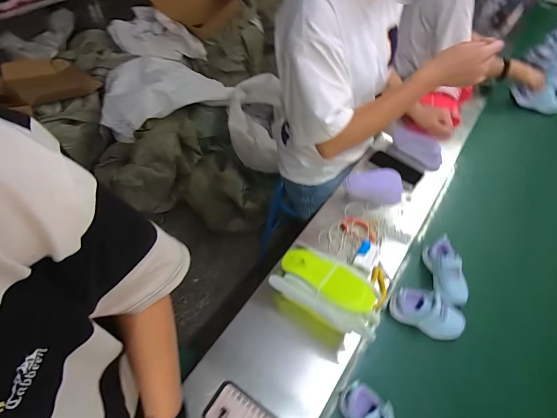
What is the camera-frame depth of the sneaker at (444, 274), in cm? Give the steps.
Opposite edges: (435, 241), (462, 306)
True size across the line of sight ≈ 16.7 cm
Size in the image = √((462 − 435)² + (306 − 241)²) = 70 px
Focal length ≈ 320 px
Depth = focal length × true size ÷ size in the image = 320 × 16.7 ÷ 70 = 76.3 cm
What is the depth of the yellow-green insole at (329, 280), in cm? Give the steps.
Opposite edges: (288, 250), (374, 306)
True size across the line of sight ≈ 19.1 cm
Size in the image = √((374 − 288)² + (306 − 250)²) = 103 px
Depth = focal length × true size ÷ size in the image = 320 × 19.1 ÷ 103 = 59.3 cm
